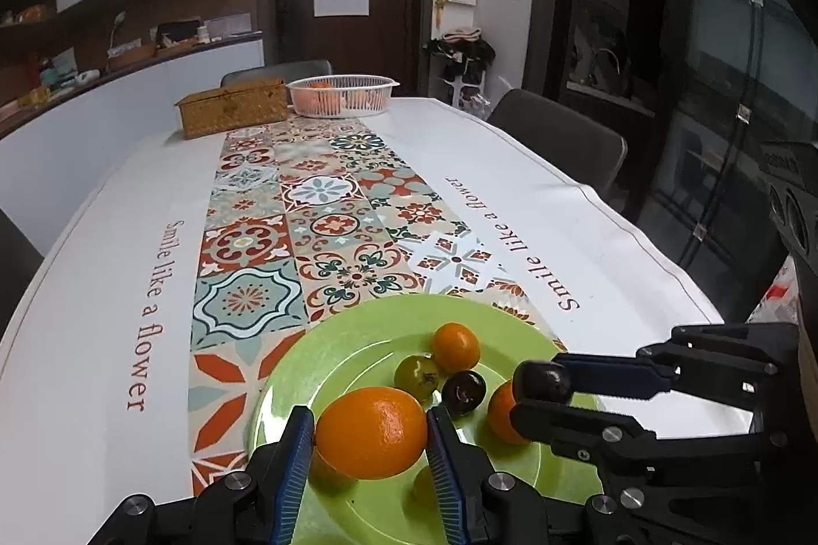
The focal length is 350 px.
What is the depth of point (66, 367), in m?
0.235
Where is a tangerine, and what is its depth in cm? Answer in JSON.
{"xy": [502, 403], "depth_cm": 18.6}
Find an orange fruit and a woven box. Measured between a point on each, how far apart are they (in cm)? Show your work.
Orange fruit: at (371, 434), depth: about 10.5 cm
Woven box: at (250, 103), depth: about 64.3 cm
Gap across the image: about 59.4 cm
Depth gap = 64.3 - 10.5 = 53.8 cm
Straight-line distance = sqrt(gap across the image^2 + depth gap^2) = sqrt(59.4^2 + 53.8^2) = 80.1 cm
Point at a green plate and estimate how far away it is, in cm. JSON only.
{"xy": [367, 542], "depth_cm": 15.7}
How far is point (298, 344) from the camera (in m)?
0.230
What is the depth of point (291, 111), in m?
0.753
